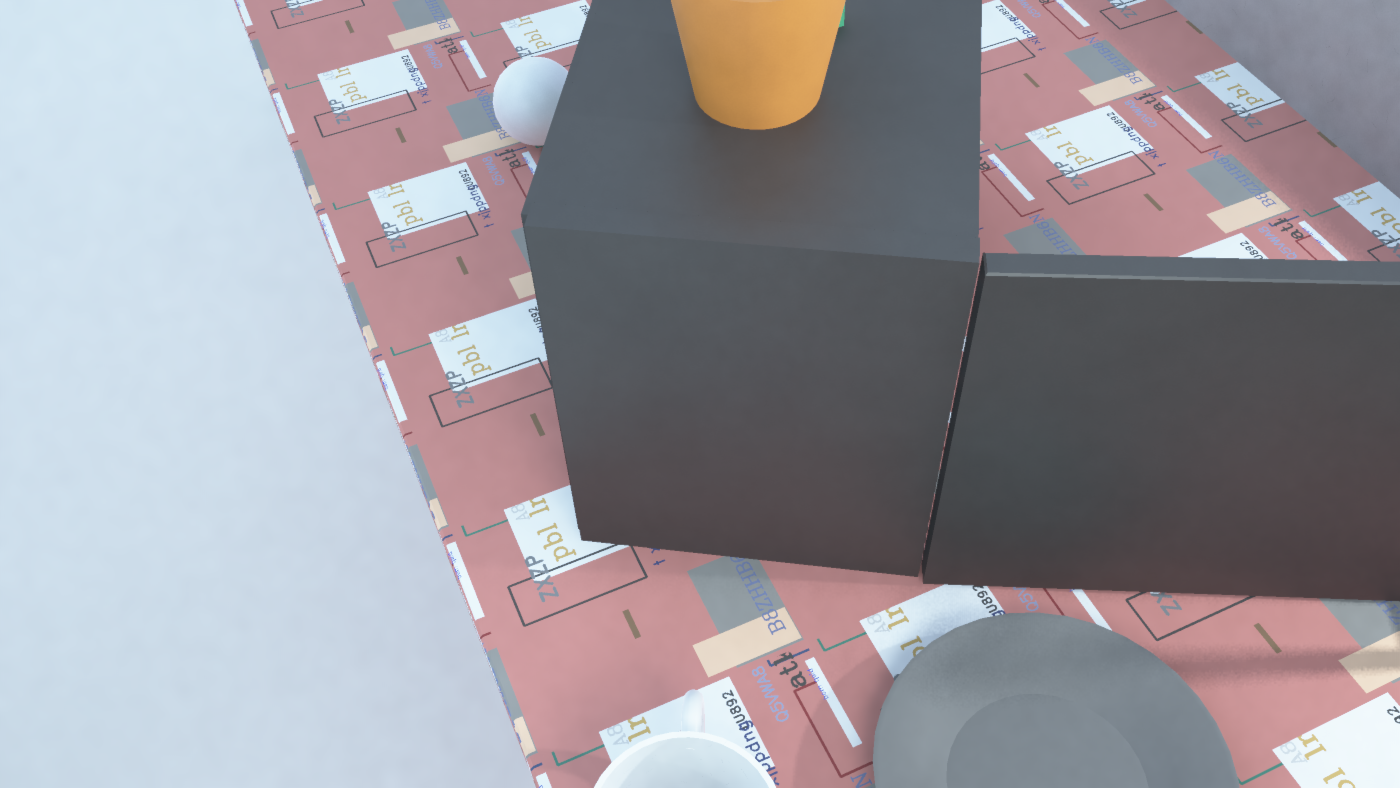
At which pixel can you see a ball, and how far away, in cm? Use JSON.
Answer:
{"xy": [528, 98], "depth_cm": 96.9}

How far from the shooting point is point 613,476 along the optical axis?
2.393 feet

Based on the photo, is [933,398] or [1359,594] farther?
[1359,594]

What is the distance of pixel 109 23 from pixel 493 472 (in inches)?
75.96

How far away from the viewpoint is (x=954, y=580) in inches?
29.67

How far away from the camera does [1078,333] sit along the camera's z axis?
58.5cm

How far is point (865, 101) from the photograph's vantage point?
2.082 ft

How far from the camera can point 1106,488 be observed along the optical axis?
2.214 feet

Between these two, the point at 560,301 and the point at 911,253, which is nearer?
the point at 911,253

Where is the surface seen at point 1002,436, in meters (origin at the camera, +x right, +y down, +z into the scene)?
(0.150, 0.021, 0.646)

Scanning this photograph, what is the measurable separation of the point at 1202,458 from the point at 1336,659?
0.17 metres

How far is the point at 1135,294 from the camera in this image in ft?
1.85

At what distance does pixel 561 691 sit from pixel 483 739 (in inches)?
30.89

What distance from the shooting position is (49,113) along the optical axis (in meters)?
2.19

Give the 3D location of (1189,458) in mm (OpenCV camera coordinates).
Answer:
(245, 32, 651)

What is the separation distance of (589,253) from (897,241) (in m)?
0.14

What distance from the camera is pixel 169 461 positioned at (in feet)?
5.64

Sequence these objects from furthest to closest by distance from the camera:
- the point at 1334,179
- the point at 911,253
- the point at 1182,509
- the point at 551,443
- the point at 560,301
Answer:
the point at 1334,179 → the point at 551,443 → the point at 1182,509 → the point at 560,301 → the point at 911,253
